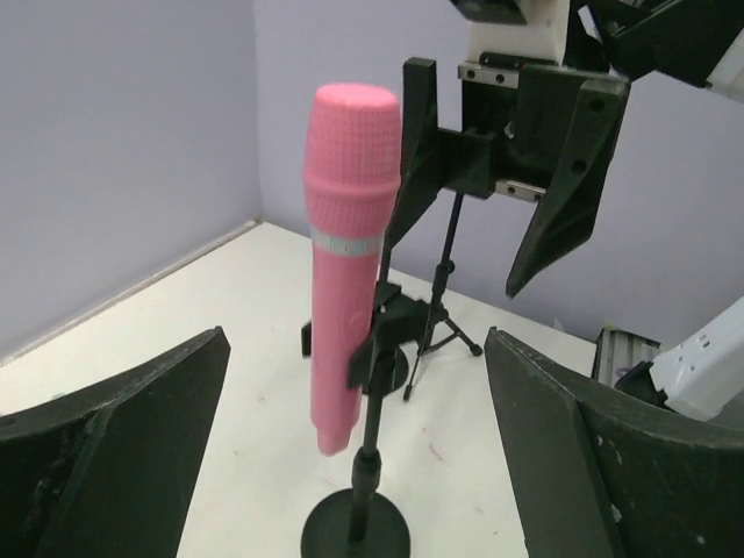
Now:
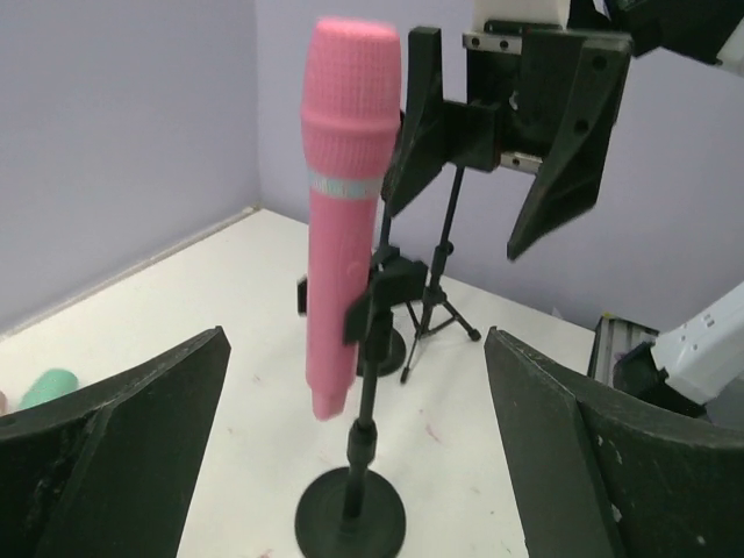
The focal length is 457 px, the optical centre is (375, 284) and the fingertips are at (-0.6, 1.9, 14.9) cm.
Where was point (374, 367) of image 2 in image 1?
[378, 400]
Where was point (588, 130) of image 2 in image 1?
[586, 170]
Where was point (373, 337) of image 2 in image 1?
[376, 376]
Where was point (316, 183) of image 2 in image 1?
[319, 240]
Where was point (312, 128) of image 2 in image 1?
[314, 192]
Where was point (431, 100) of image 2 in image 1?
[427, 130]
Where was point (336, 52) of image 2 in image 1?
[337, 121]
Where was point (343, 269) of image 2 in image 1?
[346, 319]
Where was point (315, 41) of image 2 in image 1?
[316, 109]
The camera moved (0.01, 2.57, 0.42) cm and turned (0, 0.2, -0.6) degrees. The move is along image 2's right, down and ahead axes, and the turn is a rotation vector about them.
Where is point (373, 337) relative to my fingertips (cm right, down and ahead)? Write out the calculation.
Same point in image 1: (376, 376)
Lens distortion: small
With the camera's turn undone = (376, 376) rotated by (0, -0.2, 0.6) degrees = (373, 376)
Shift in y = 376 - 337 = 39 px
Pixels from centre = 376 - 284 = 92 px
Depth = (focal length * move down - pixels from centre * move ahead) / shift = (457 * 2.57 - 92 * 0.42) / 39 = (1174.49 - 38.64) / 39 = 1135.85 / 39 = 29.1 cm
Right of the camera = (x - centre x) * depth / focal length = (373 - 375) * 29.1 / 457 = -0.1 cm
Down from the camera = (y - centre y) * depth / focal length = (337 - 284) * 29.1 / 457 = 3.4 cm
Offset = (right, down, depth) - fingertips = (-0.1, 3.4, 29.1) - (-0.6, 1.9, 14.9) = (0.5, 1.5, 14.2) cm
Would the fingertips close on that exact spot? no
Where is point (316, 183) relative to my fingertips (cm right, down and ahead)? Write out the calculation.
Same point in image 1: (319, 240)
Lens distortion: small
With the camera's turn undone = (319, 240) rotated by (0, -0.2, 0.6) degrees = (318, 239)
Shift in y = 239 - 183 = 56 px
Pixels from centre = 239 - 284 = -45 px
Depth = (focal length * move down - pixels from centre * move ahead) / shift = (457 * 2.57 - (-45) * 0.42) / 56 = (1174.49 - (-18.9)) / 56 = 1193.39 / 56 = 21.3 cm
Right of the camera = (x - centre x) * depth / focal length = (316 - 375) * 21.3 / 457 = -2.7 cm
Down from the camera = (y - centre y) * depth / focal length = (183 - 284) * 21.3 / 457 = -4.7 cm
Offset = (right, down, depth) - fingertips = (-2.7, -4.7, 21.3) - (-0.6, 1.9, 14.9) = (-2.1, -6.6, 6.4) cm
Would the fingertips close on that exact spot? no
